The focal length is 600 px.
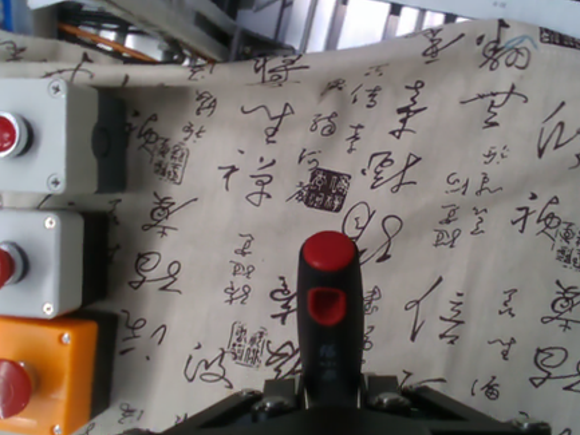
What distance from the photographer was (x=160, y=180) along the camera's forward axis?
18.55 inches

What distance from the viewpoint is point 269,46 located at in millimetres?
443

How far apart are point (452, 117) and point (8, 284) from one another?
0.322 metres

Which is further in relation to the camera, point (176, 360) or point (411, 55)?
point (176, 360)

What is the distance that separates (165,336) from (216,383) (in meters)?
0.053

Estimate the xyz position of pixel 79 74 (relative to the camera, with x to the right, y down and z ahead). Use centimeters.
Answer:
(-14.4, -9.9, 43.3)

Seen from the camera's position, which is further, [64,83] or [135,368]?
[135,368]

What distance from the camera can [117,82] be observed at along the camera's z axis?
1.419 ft

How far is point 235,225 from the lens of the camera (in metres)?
0.461

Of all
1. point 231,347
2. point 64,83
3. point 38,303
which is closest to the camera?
point 64,83

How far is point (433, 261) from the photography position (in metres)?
0.434

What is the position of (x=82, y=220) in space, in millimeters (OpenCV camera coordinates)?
(-147, 2, 447)

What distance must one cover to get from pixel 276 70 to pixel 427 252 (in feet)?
0.549

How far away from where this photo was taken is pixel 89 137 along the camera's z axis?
1.393ft

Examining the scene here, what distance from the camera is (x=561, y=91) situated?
1.342 feet

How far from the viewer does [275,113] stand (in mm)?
453

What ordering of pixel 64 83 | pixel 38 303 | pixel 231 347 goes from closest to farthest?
pixel 64 83
pixel 38 303
pixel 231 347

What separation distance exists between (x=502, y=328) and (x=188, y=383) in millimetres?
241

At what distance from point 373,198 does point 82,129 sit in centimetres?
20.3

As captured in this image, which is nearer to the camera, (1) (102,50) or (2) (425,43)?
(2) (425,43)

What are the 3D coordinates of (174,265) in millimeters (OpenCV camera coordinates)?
(-87, 37, 471)

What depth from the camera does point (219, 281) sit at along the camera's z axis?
46.4 centimetres

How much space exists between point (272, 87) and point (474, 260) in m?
0.195
